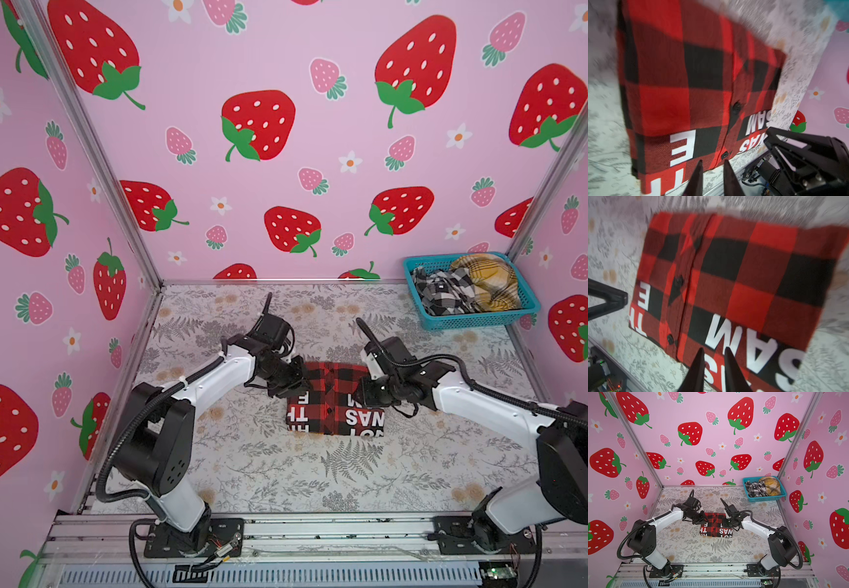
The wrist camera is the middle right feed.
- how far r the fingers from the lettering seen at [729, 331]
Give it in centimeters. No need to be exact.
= 5
